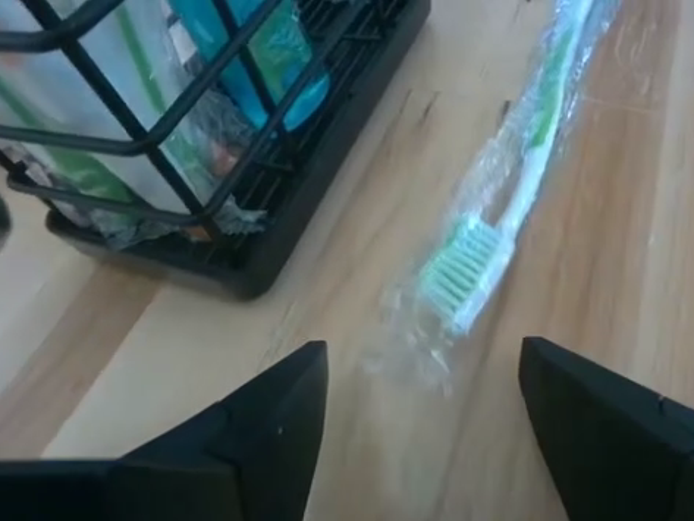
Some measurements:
[INFO] the point at (291, 33) vs the point at (417, 99) closest: The point at (291, 33)
[INFO] farther from viewpoint the point at (599, 150) vs the point at (376, 374): The point at (599, 150)
[INFO] closer to viewer the point at (27, 185) vs the point at (31, 107): The point at (31, 107)
[INFO] the point at (433, 182) distance from lens: 147 millimetres
